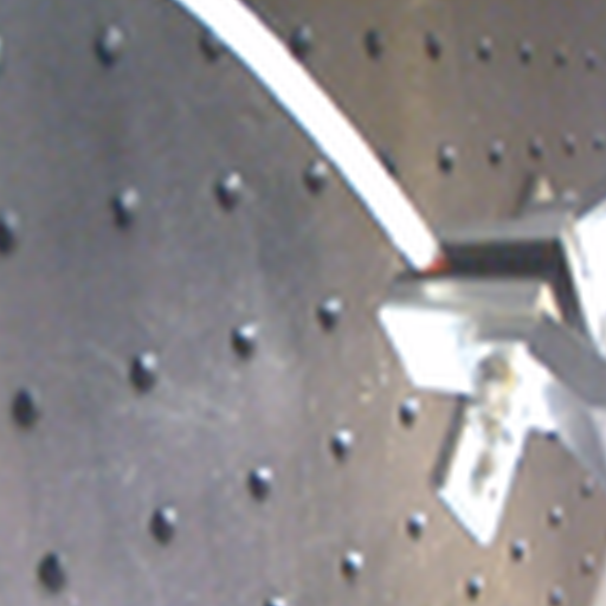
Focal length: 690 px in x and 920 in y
Question: How much farther from the viewer is pixel (596, 570) than pixel (351, 35) (m)? Reply in plain English.
Answer: Approximately 0.089 m.

Question: How much farther from the viewer is pixel (228, 209) than pixel (22, 589) (m)? Reply in plain English.
Answer: Approximately 0.030 m.

Question: How much farther from the viewer is pixel (280, 145) than pixel (138, 364) (m)? Reply in plain English.
Answer: Approximately 0.022 m.

Question: How far does the camera sit from pixel (254, 157) (m)? Reply in plain English.
Answer: Pixel (254, 157) sits about 0.153 m away.

Question: Between pixel (22, 589) and pixel (351, 35), how far is it (m)? Reply in plain English.
Answer: Roughly 0.125 m in a straight line.

Question: Please compute the straight-line distance between pixel (138, 364) and pixel (254, 157). [m] Reply in plain English.
Answer: Looks like 0.044 m.

